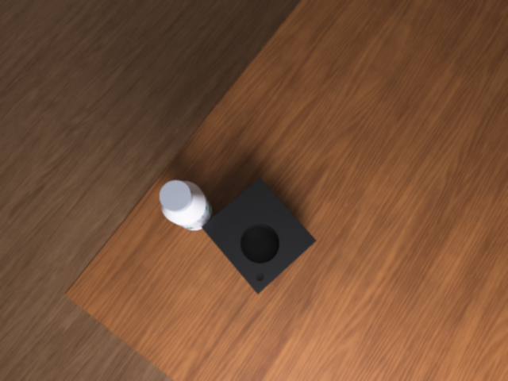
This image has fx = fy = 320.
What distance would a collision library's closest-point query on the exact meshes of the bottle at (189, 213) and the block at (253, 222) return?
Approximately 0.4 cm

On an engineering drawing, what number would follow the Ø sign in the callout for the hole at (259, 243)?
Approximately 4.6 cm

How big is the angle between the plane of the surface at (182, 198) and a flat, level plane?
Approximately 0 deg

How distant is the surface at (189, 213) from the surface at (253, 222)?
Approximately 8.7 cm

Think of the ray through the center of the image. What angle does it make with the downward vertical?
Approximately 11 deg

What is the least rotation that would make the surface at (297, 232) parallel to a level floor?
Approximately 0 deg

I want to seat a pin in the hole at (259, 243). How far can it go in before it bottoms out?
Approximately 3.6 cm

